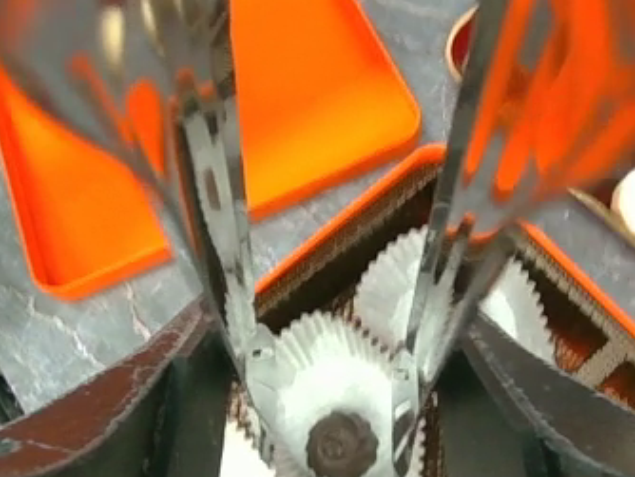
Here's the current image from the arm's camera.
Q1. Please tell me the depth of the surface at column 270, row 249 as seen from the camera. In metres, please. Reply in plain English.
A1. It's 0.357 m away.

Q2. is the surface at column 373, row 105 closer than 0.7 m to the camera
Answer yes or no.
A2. yes

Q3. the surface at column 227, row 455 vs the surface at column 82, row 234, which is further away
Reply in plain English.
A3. The surface at column 82, row 234 is the more distant one.

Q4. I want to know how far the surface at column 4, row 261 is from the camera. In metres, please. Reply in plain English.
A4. It's 0.375 m away.

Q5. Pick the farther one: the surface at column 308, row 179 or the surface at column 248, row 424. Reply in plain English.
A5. It would be the surface at column 308, row 179.

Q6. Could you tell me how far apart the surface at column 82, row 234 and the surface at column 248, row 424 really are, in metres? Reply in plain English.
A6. roughly 0.135 m

